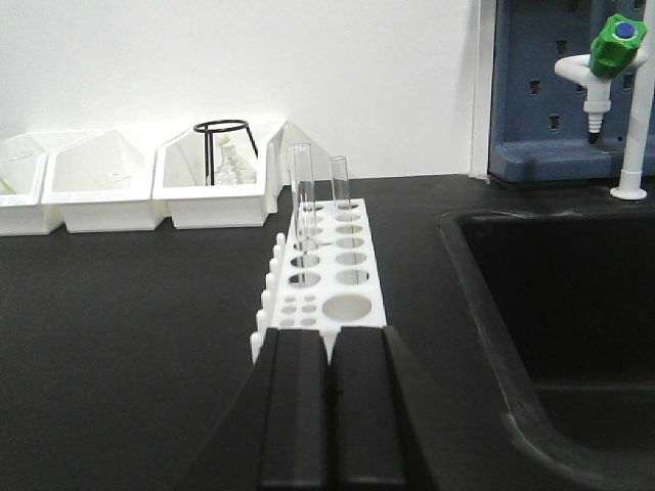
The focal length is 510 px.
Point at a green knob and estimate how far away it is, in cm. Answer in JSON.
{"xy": [617, 43], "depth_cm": 46.4}
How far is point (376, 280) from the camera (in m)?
0.341
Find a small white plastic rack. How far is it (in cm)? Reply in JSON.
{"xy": [321, 278], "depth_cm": 34.6}
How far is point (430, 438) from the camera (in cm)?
7.7
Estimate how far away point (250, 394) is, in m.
0.093
